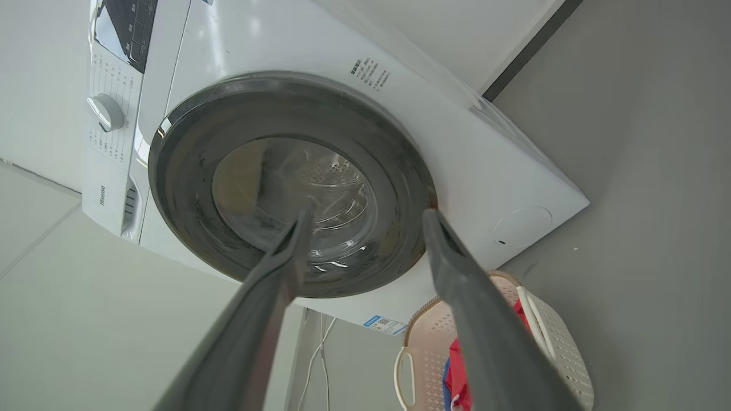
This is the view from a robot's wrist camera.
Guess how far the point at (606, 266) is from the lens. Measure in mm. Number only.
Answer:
479
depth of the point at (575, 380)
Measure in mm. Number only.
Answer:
372
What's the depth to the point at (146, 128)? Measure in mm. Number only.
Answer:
441
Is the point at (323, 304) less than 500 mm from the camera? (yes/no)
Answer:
No.
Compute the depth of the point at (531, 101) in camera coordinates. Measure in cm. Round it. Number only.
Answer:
82
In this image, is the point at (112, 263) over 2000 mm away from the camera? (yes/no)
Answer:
No.
